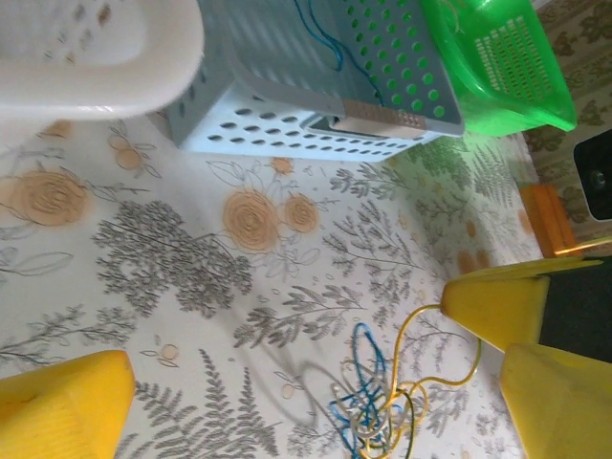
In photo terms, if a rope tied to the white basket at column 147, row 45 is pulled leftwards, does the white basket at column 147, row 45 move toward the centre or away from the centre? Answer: Away from the centre
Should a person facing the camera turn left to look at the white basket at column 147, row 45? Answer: No
